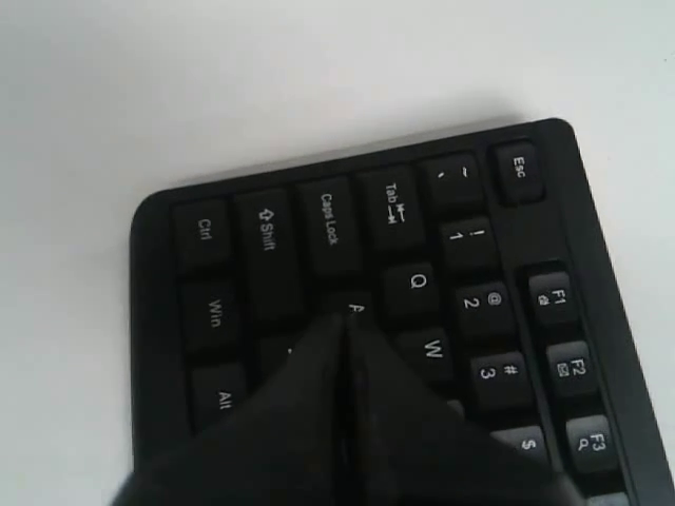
If you measured from the camera, would the point at (184, 183) or the point at (246, 371) be closer? Answer in a sentence.
Between the point at (246, 371) and the point at (184, 183), the nearer to the camera turns out to be the point at (246, 371).
I want the one farther from the camera, the point at (295, 23) or the point at (30, 444). Answer in a sentence.
Between the point at (295, 23) and the point at (30, 444), the greater distance from the camera belongs to the point at (295, 23).
What depth would a depth sensor at the camera report for the point at (664, 349)? Tell me briefly.
The depth of the point at (664, 349) is 0.155 metres.
How far back from the lens is the point at (517, 300)? Tell me briefly.
The point at (517, 300) sits 0.142 metres from the camera.
Kindly provide the distance between the point at (295, 23) and the point at (184, 183). Answer in a sentence.
From the point at (295, 23) to the point at (184, 183) it is 0.068 metres.
Along the viewing direction, how far away is the point at (611, 227)? Answer in a sentence.
Looking through the camera, the point at (611, 227) is about 0.163 metres away.
How far off is the point at (246, 371) from the point at (664, 349)? Answer in a sentence.
The Euclidean distance from the point at (664, 349) to the point at (246, 371) measures 0.122 metres.
Give the 3D distance separating the point at (517, 300) and the point at (30, 444). Answer in a sentence.
In the real scene, the point at (517, 300) and the point at (30, 444) are separated by 0.149 metres, point to point.
